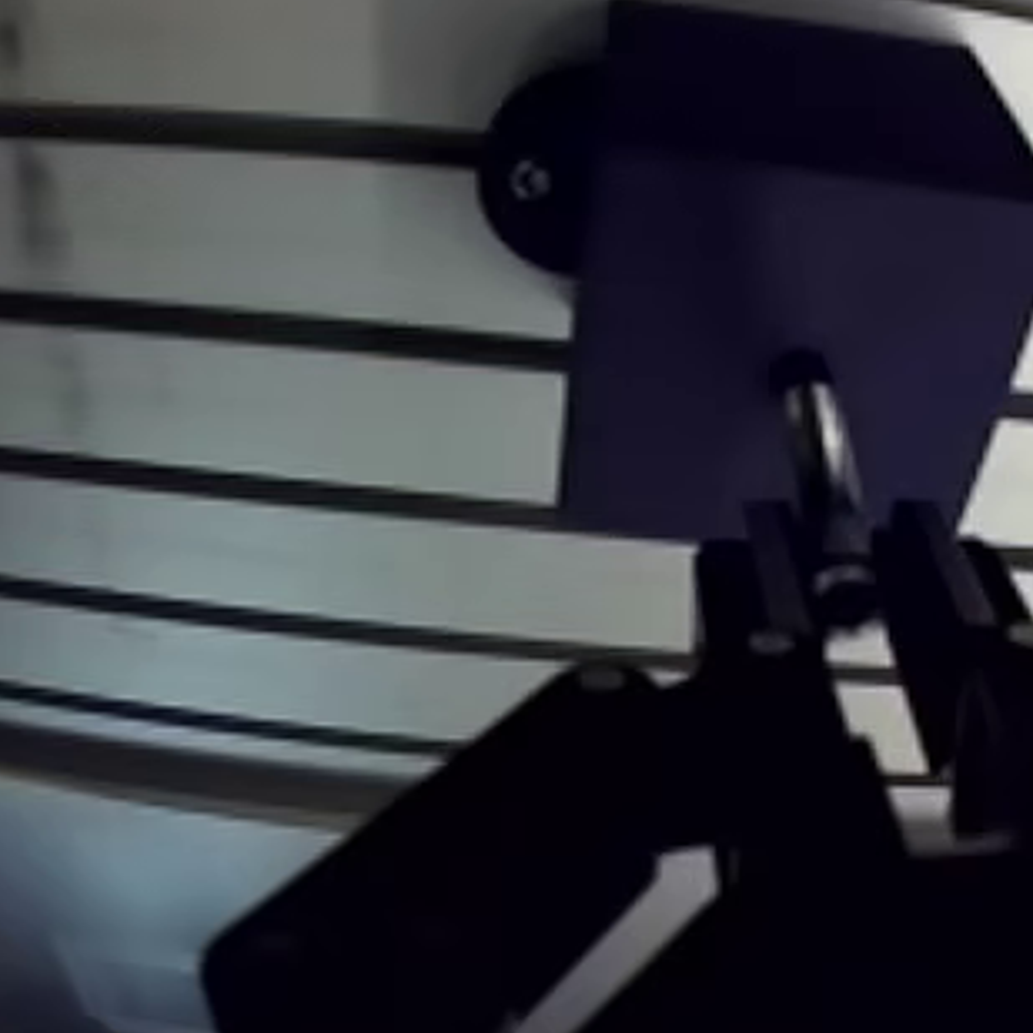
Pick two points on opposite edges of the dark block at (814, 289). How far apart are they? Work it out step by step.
Real span ≈ 7.3 cm
Edges: (582, 263), (1030, 314)
Span in pixels = sqrt((1030 - 582)^2 + (314 - 263)^2) = 451 px
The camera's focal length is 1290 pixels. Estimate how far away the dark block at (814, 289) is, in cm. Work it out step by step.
Depth = focal length * real span / span in pixels = 1290 * 7.3 / 451 = 20.9 cm
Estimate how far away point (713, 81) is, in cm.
21.1
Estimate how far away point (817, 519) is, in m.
0.184
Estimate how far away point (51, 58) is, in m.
0.247
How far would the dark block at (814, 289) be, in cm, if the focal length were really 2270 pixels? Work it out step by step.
Depth = focal length * real span / span in pixels = 2270 * 7.3 / 451 = 36.7 cm
